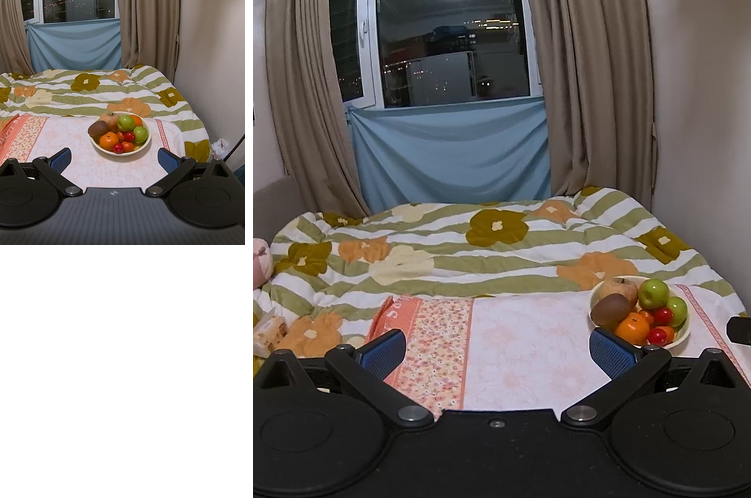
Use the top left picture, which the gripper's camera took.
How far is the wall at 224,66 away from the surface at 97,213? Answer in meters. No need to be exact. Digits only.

1.05

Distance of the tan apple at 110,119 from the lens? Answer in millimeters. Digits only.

438

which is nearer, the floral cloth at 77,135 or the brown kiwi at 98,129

brown kiwi

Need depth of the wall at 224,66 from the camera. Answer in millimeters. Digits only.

709

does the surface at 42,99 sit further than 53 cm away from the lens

Yep

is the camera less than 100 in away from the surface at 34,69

Yep

